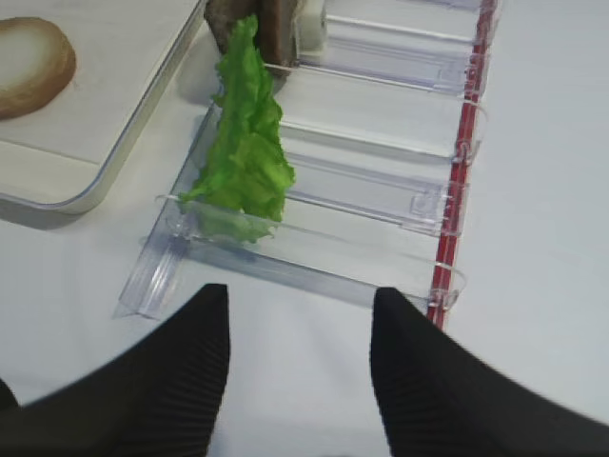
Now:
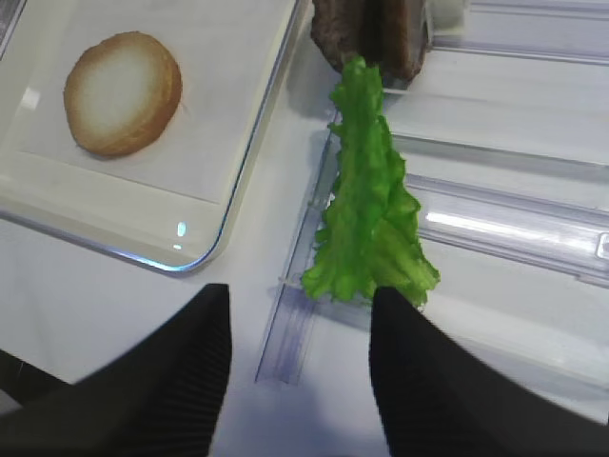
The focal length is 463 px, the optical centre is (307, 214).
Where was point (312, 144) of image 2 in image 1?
[195, 122]
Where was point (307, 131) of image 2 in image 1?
[192, 114]
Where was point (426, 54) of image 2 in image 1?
[295, 67]
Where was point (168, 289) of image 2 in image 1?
[31, 240]
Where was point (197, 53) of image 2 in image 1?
[95, 44]
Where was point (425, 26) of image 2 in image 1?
[294, 40]
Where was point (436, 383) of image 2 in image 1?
on the gripper
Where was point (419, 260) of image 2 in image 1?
[280, 164]
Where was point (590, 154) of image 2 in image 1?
[407, 143]
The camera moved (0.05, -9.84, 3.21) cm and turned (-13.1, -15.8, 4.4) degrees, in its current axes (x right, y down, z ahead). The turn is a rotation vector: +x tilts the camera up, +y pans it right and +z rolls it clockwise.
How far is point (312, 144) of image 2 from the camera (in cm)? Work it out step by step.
Match in image 1: (195, 122)
Lens distortion: small
Without the rotation = (195, 122) rotated by (13.1, 15.8, -4.4) degrees = (311, 13)
Disparity in y = 13 - 144 = -131 px
Pixels from centre = 13 - 214 = -201 px
Depth = (focal length · move down - pixels from centre · move ahead) / disparity = (463 · (-9.84) - (-201) · 3.21) / (-131) = (-4555.92 - (-645.21)) / (-131) = -3910.71 / (-131) = 29.9 cm
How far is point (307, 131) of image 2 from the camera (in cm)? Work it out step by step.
Match in image 1: (192, 114)
Lens distortion: small
Without the rotation = (192, 114) rotated by (13.1, 15.8, -4.4) degrees = (307, 5)
Disparity in y = 5 - 131 = -126 px
Pixels from centre = 5 - 214 = -209 px
Depth = (focal length · move down - pixels from centre · move ahead) / disparity = (463 · (-9.84) - (-209) · 3.21) / (-126) = (-4555.92 - (-670.89)) / (-126) = -3885.03 / (-126) = 30.8 cm
